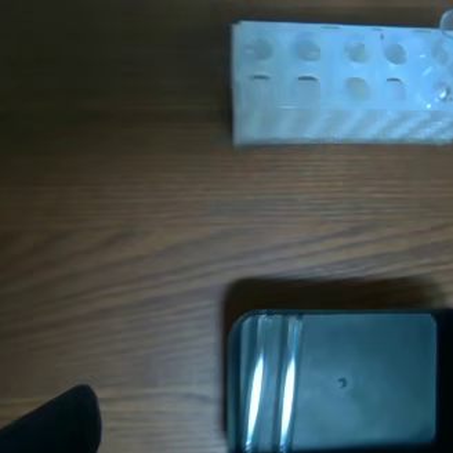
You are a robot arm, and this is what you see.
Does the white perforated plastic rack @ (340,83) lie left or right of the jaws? Right
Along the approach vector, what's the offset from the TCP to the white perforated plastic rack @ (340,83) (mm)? 221 millimetres
